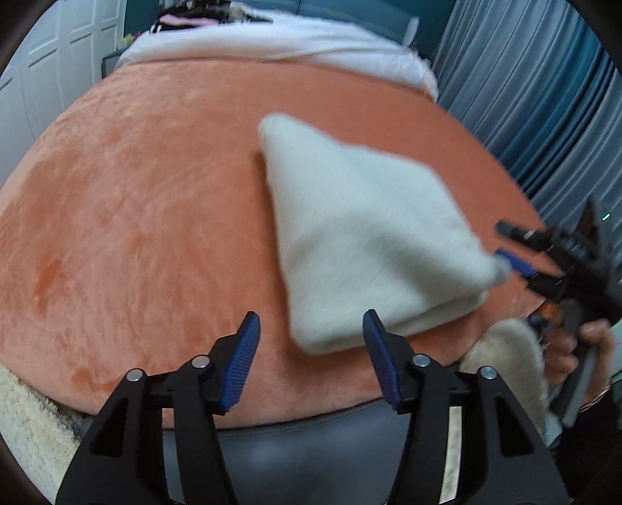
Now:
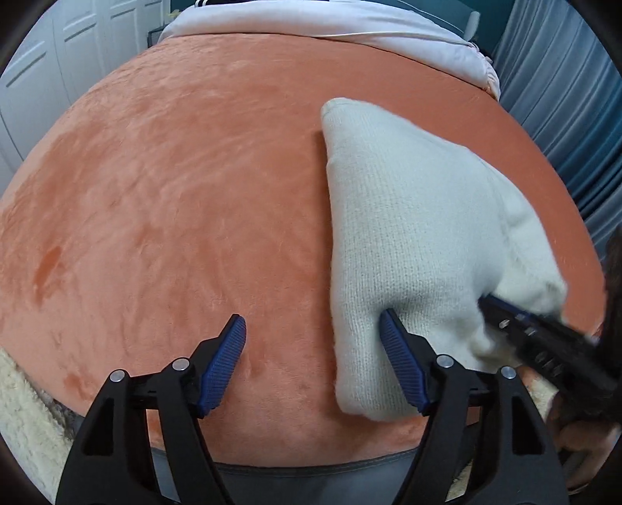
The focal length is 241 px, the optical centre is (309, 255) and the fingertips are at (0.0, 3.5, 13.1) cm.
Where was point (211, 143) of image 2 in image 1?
[181, 167]
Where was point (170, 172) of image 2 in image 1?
[151, 192]
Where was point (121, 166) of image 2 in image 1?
[105, 189]
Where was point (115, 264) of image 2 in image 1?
[115, 267]
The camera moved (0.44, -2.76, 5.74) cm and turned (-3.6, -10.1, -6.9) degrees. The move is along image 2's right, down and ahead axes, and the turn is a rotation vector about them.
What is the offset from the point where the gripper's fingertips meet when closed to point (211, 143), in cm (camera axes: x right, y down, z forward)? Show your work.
Same point in image 1: (181, 167)
Lens distortion: too large to triangulate
Estimated depth: about 22.4 cm
Right of the camera: about -10.6 cm
Down from the camera: about -12.0 cm
Offset = (right, down, depth) - fingertips = (-10.6, -12.0, 22.4) - (0.0, 3.5, 13.1) = (-10.6, -15.5, 9.3) cm
Between the fingers? no
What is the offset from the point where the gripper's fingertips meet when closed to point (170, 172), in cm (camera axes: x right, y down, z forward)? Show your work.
Same point in image 1: (151, 192)
Lens distortion: too large to triangulate
Estimated depth: about 19.8 cm
Right of the camera: about -13.7 cm
Down from the camera: about -8.1 cm
Offset = (right, down, depth) - fingertips = (-13.7, -8.1, 19.8) - (0.0, 3.5, 13.1) = (-13.7, -11.6, 6.7) cm
Between the fingers? no
